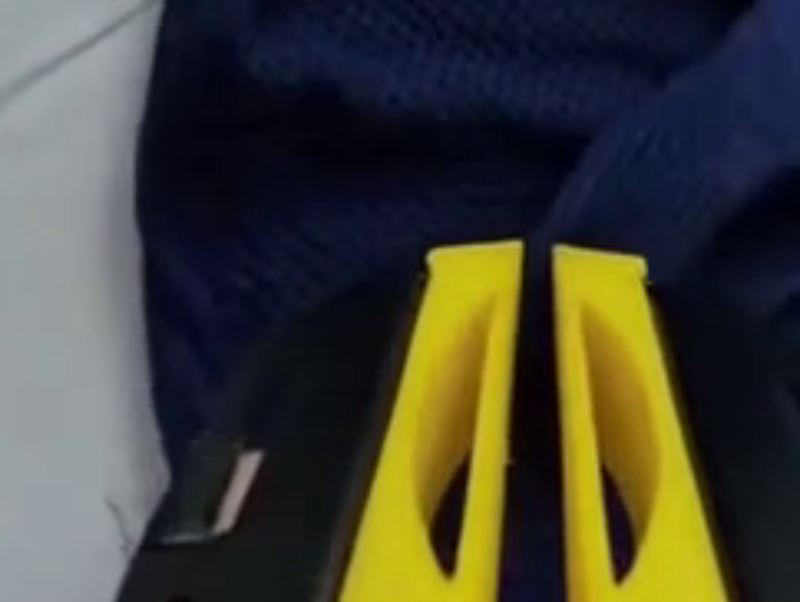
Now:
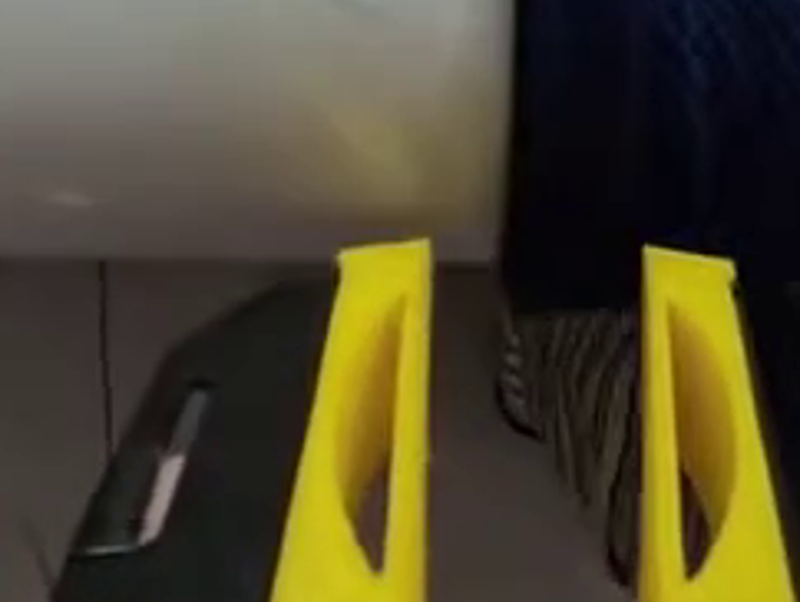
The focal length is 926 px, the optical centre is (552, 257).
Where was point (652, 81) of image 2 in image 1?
out of view
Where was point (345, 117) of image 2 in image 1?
out of view
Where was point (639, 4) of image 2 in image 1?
out of view
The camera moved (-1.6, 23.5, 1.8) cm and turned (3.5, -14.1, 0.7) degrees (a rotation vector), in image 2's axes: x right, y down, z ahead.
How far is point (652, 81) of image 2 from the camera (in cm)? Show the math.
Same point in image 1: out of view, so can't triangulate
Depth by eye ≈ 17.9 cm
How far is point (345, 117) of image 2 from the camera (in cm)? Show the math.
Same point in image 1: out of view, so can't triangulate
Depth by eye ≈ 16.8 cm
